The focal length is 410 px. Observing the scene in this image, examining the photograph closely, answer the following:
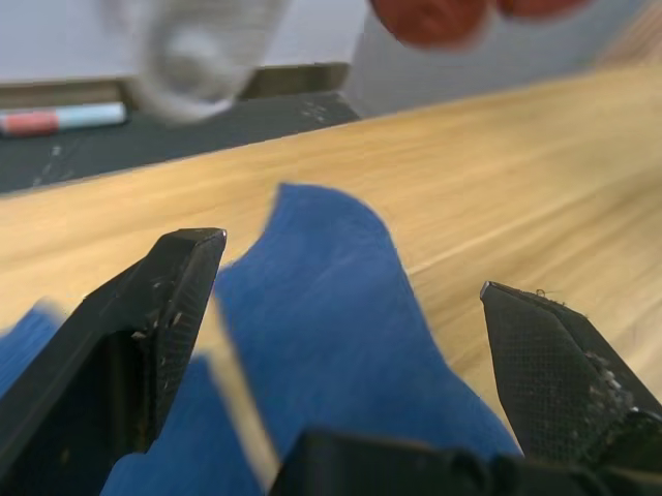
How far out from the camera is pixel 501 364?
0.310ft

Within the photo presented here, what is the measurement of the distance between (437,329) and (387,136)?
0.387 ft

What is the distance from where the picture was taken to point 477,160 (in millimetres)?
237

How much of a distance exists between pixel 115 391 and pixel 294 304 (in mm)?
100

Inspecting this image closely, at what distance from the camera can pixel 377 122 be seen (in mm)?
244

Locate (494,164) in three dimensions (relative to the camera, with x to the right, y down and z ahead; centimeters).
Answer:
(9.4, -4.9, 23.7)

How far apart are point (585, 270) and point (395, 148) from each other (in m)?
0.117

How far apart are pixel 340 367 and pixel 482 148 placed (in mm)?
164

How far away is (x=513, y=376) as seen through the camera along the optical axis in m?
0.088

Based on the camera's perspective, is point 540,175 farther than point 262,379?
Yes

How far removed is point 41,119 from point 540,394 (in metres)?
1.077

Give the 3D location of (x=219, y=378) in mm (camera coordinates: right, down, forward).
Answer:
(-40, 47, 147)

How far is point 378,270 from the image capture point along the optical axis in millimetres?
174

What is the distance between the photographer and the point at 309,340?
6.02 inches

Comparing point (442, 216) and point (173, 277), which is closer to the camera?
point (173, 277)

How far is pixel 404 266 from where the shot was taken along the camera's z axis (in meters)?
0.192

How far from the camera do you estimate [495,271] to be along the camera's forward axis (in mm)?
197

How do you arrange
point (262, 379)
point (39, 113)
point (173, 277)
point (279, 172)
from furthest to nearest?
point (39, 113) > point (279, 172) > point (262, 379) > point (173, 277)

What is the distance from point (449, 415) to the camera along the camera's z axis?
0.143 meters

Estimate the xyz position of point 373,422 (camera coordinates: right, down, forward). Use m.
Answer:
(0.014, 0.059, 0.140)

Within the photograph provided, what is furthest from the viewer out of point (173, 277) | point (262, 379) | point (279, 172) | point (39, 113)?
point (39, 113)

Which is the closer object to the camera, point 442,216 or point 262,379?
point 262,379

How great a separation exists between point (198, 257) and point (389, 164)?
6.46 inches
